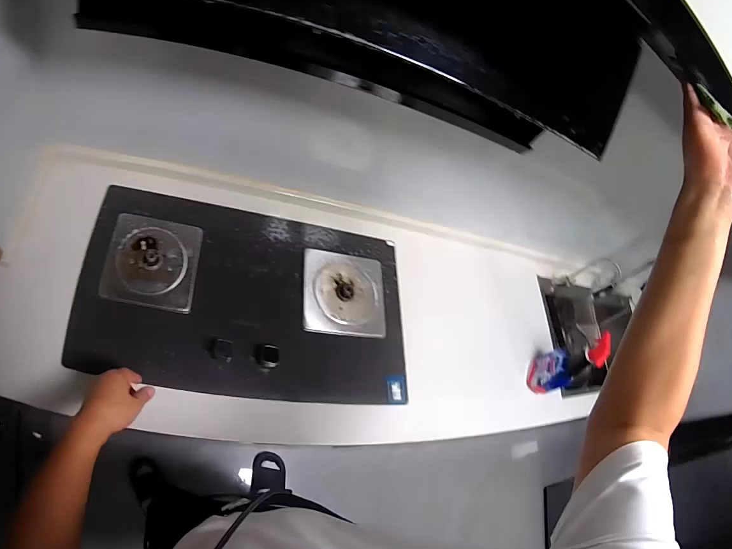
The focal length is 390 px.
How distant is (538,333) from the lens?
117.9cm

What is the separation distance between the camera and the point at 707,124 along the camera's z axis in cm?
25.8

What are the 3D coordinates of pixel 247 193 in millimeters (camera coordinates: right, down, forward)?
(-282, -190, 889)

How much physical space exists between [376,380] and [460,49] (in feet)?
2.300

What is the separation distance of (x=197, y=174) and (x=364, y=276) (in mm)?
476

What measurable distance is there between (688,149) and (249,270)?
32.10 inches

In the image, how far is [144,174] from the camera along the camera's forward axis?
78.4 centimetres

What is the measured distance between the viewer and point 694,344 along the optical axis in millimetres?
268

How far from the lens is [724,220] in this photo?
24.7 cm

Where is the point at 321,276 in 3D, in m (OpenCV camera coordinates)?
(-0.104, 0.006, 0.922)

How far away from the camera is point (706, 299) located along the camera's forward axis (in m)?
0.265

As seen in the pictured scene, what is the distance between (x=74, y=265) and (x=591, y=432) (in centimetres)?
93.1

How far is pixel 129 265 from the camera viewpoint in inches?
28.39

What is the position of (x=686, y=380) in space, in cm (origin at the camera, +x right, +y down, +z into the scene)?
(30.7, 10.8, 27.2)

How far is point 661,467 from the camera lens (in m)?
0.247

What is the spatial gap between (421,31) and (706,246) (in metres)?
0.388

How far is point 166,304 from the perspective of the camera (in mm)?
725

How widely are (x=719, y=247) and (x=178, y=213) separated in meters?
0.958
